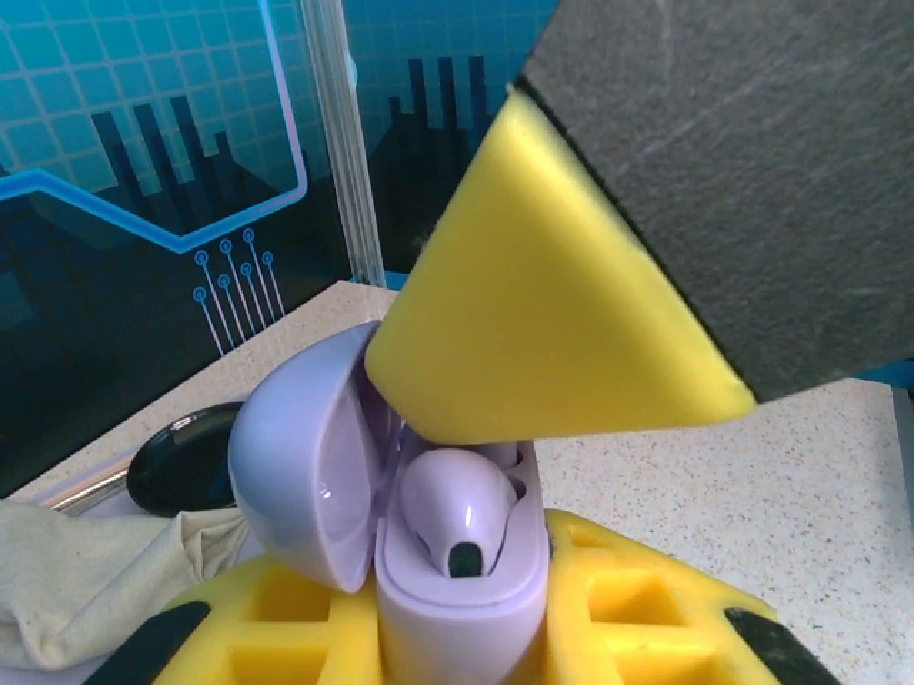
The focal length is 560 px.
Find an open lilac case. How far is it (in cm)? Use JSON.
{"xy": [307, 464], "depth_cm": 5.7}
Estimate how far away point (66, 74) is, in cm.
49.5
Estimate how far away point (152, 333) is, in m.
0.612
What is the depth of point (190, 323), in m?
0.651
